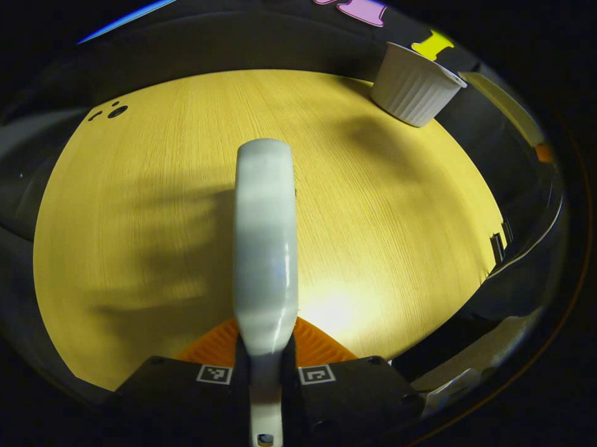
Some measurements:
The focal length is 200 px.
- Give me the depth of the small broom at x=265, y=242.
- About 0.11 meters
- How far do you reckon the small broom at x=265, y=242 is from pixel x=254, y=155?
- About 0.07 meters
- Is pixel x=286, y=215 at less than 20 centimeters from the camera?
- Yes
